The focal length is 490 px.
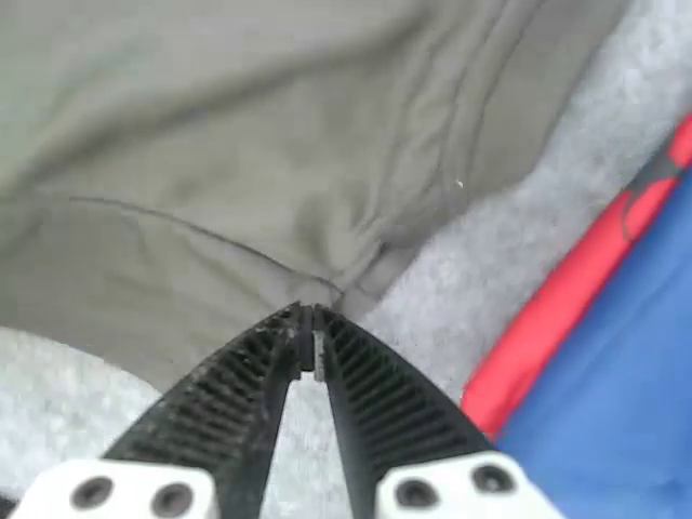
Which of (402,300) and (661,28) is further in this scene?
(402,300)

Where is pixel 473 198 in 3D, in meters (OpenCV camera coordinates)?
(0.042, -0.018, 0.155)

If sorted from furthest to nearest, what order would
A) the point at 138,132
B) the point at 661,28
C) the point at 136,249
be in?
1. the point at 136,249
2. the point at 138,132
3. the point at 661,28

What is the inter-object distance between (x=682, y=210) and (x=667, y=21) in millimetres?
49

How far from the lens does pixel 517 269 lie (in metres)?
0.17

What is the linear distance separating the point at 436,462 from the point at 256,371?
43mm

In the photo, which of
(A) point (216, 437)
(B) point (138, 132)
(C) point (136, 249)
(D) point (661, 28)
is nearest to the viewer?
(A) point (216, 437)

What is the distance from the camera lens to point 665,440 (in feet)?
0.47

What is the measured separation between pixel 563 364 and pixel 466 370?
1.99 inches

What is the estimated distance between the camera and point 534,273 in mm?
168

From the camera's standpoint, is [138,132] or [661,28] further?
[138,132]

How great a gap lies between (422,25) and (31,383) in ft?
0.69

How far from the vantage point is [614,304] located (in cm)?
13.7

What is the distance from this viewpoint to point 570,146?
0.477ft

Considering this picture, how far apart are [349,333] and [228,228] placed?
0.06 metres

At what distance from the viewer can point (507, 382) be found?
0.17 metres

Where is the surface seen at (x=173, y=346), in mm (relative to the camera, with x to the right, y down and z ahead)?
(-63, 35, 186)

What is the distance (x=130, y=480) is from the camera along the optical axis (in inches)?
2.89

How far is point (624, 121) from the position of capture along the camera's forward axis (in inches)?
5.54

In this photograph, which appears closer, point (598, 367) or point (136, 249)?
point (598, 367)

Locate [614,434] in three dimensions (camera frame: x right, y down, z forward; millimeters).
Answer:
(80, 52, 144)

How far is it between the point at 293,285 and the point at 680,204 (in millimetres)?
115

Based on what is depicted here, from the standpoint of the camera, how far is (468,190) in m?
0.15
